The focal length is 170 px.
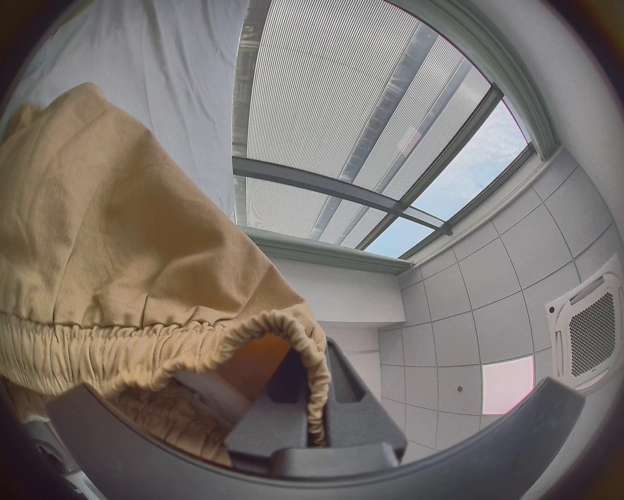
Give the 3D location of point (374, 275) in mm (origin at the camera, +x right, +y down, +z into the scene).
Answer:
(994, 405, 2571)

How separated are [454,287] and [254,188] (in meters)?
2.51

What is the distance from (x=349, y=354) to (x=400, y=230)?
196.6 cm

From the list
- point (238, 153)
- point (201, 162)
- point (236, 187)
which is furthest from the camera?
point (236, 187)

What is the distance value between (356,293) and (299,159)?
1860mm

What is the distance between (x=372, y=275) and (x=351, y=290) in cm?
49.2

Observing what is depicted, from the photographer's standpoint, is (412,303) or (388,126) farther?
(412,303)

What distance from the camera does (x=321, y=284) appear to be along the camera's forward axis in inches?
87.65

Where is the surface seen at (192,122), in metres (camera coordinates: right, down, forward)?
(-0.468, -0.497, 0.471)

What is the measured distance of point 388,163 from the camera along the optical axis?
1.27m

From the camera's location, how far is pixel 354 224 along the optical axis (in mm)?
1886

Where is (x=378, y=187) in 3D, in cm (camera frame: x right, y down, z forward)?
(64.8, -61.1, 151.5)

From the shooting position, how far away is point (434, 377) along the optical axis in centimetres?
152.1

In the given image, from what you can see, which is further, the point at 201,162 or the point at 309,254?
the point at 309,254

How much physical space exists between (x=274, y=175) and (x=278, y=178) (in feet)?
0.13

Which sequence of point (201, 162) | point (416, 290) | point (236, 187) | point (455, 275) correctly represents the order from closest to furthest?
point (201, 162)
point (236, 187)
point (455, 275)
point (416, 290)

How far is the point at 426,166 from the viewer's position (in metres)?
1.25

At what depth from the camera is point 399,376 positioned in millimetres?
2030

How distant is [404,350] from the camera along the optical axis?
2141mm

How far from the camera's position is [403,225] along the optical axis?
6.244ft

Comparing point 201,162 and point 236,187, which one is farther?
point 236,187

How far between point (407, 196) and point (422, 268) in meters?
1.28

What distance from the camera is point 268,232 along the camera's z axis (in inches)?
72.00
